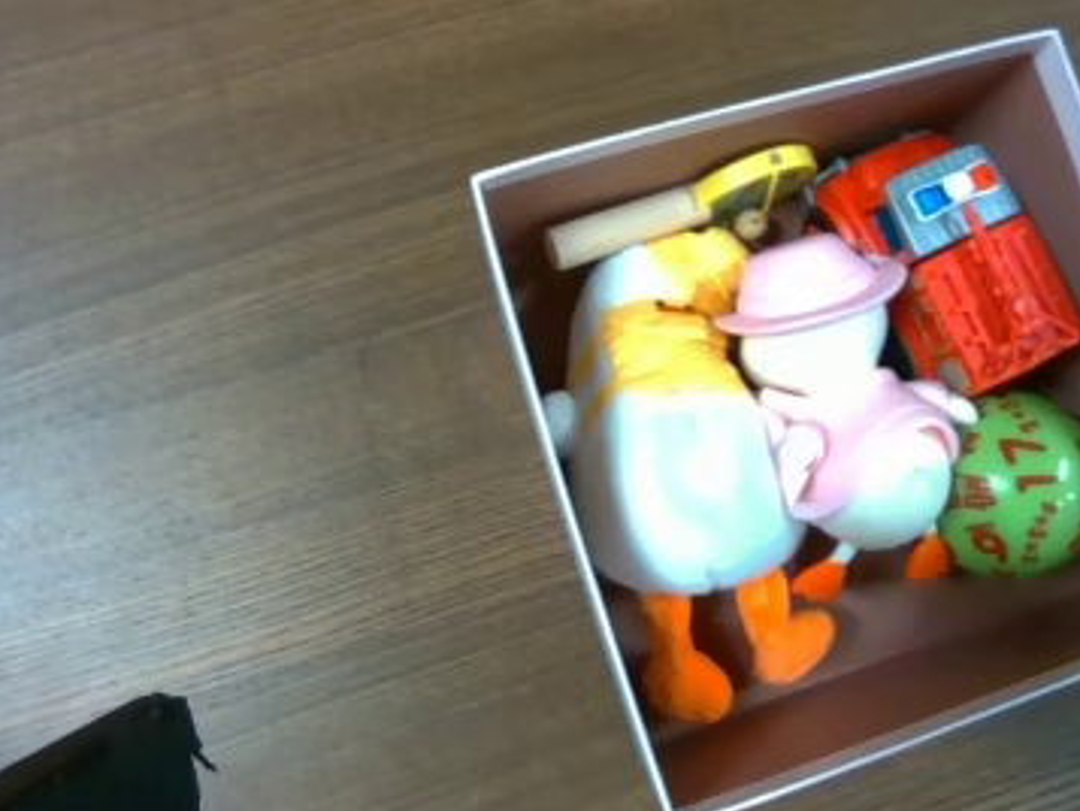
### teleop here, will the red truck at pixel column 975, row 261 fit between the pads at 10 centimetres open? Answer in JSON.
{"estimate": true}

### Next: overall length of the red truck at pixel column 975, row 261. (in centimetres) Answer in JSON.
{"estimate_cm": 9.4}

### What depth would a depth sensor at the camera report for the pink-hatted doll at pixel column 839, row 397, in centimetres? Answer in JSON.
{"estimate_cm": 31.4}

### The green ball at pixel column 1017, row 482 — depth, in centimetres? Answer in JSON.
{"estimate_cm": 31.7}

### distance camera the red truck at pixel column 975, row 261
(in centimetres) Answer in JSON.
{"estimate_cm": 31.7}

